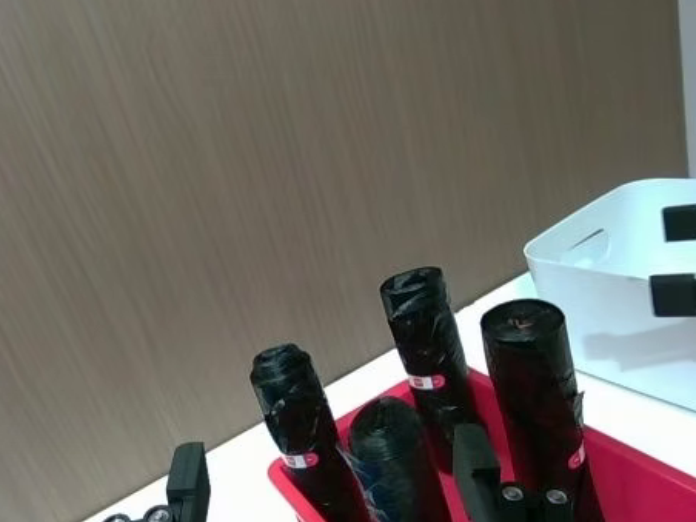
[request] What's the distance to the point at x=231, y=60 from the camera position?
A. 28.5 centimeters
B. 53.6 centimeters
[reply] B. 53.6 centimeters
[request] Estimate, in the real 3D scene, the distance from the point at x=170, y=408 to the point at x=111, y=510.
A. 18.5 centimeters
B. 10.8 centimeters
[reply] B. 10.8 centimeters
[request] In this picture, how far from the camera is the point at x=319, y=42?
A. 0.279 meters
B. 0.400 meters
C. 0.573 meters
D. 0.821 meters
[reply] C. 0.573 meters
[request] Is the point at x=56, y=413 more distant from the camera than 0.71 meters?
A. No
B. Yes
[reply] A. No
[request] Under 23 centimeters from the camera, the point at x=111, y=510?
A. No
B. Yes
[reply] A. No
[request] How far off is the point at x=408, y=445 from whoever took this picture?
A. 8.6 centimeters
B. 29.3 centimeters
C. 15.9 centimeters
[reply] B. 29.3 centimeters
